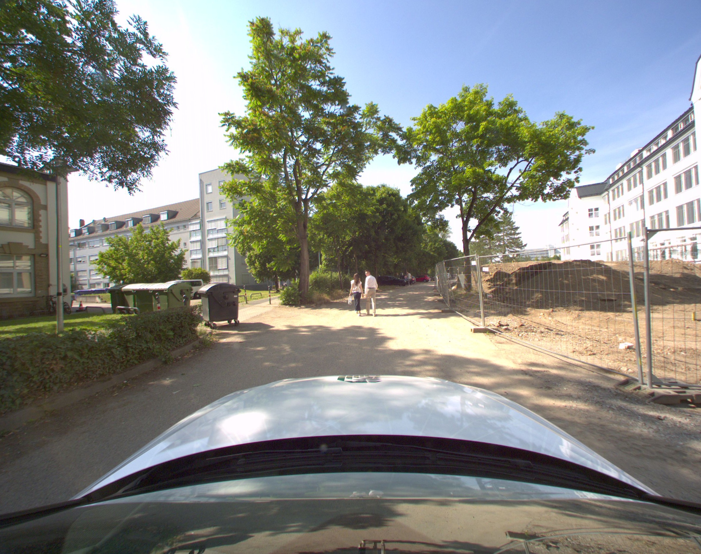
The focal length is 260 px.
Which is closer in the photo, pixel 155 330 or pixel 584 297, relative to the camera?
pixel 155 330

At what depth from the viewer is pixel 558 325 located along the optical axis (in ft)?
22.7

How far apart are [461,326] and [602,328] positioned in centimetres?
326

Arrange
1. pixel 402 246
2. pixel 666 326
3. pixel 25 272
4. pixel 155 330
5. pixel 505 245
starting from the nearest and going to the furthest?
pixel 155 330 < pixel 666 326 < pixel 25 272 < pixel 402 246 < pixel 505 245

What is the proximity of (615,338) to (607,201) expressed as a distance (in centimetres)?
6966

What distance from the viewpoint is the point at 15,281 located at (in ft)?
45.2

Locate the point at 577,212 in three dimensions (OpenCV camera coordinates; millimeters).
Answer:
(51616, -14426, 61021)

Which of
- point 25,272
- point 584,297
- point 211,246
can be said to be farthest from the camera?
point 211,246

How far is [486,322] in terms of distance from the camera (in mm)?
7942

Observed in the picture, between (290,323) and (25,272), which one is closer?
(290,323)

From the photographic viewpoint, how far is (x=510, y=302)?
12247 millimetres

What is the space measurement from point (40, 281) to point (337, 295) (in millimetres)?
16500

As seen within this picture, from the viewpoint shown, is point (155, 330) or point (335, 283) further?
point (335, 283)

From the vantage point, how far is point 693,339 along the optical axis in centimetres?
521

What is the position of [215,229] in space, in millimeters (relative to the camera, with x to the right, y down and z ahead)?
(-23068, -7496, 43375)

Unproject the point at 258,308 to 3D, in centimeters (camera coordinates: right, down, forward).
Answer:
(-504, 172, 1367)

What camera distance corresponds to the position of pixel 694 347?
445cm

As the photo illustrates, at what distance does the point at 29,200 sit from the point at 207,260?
3048 cm

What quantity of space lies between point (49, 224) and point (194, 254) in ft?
106

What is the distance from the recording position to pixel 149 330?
4.76 m

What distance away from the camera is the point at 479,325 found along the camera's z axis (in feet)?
23.7

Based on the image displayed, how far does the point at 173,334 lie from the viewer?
5.26 metres

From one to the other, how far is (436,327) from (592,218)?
7124 cm
